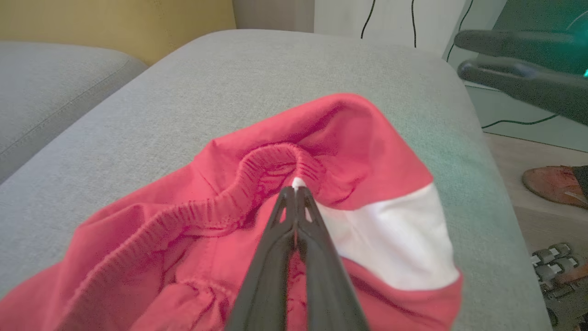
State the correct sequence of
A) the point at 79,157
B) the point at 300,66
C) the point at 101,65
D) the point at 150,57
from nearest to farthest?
the point at 79,157, the point at 300,66, the point at 101,65, the point at 150,57

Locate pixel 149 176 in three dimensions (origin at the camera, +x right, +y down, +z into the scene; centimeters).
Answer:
(-12.3, 0.1, 19.0)

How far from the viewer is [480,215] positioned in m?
0.18

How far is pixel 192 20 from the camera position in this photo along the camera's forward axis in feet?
1.68

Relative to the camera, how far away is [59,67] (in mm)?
420

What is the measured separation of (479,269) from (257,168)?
170 mm

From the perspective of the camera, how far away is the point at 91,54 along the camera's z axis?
47.1 cm

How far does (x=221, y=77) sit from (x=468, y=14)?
0.90 meters

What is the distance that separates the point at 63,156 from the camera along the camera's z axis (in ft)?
0.73

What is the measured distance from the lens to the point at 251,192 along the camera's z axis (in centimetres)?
13.7

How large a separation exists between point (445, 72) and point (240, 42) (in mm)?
323

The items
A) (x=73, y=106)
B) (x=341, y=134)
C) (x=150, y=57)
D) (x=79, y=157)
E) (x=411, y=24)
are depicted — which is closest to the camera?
(x=341, y=134)

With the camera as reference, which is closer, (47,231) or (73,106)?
(47,231)

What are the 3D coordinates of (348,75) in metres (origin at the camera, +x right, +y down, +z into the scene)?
(0.071, -0.130, 0.291)

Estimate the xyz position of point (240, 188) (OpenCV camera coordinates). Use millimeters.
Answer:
(-31, 8, 133)

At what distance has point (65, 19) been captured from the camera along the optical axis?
481 mm

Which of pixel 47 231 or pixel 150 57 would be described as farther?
pixel 150 57

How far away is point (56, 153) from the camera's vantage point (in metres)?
0.23

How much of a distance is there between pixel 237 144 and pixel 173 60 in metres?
0.32

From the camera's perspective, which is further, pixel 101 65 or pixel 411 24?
pixel 411 24

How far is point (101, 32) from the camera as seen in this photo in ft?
1.58

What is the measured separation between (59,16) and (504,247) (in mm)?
876

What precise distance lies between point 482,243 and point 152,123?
0.32 metres
